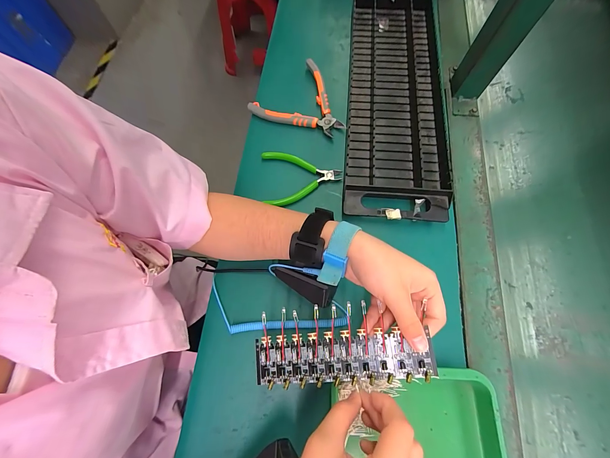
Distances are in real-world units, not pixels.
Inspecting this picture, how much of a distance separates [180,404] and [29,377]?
0.783 ft

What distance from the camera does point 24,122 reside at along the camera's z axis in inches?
6.32

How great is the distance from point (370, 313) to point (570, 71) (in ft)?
1.932

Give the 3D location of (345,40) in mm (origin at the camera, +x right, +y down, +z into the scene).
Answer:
(73, -337, 469)

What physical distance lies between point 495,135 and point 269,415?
1.599ft

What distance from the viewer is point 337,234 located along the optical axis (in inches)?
9.60

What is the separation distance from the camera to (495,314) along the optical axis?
0.309 metres

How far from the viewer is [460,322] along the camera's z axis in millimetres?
310

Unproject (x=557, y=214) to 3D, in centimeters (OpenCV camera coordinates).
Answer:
(35.0, -1.9, 36.2)

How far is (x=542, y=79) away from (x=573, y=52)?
0.099 m

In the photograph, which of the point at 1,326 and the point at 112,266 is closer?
the point at 1,326

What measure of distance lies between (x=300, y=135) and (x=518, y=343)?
0.399 metres

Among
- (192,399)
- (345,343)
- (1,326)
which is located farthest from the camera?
(192,399)

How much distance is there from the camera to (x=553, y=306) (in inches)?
12.68

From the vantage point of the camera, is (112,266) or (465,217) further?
(465,217)

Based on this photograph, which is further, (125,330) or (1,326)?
(125,330)

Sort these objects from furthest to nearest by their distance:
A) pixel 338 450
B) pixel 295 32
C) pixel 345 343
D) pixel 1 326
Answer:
pixel 295 32 → pixel 345 343 → pixel 338 450 → pixel 1 326

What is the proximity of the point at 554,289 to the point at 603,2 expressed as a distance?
1.906ft

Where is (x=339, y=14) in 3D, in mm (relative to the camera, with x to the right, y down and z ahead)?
(65, -402, 493)

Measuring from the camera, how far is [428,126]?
0.396 m

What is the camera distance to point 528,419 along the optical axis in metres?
0.283

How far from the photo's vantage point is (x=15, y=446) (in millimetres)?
144

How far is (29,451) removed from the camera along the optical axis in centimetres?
14.9
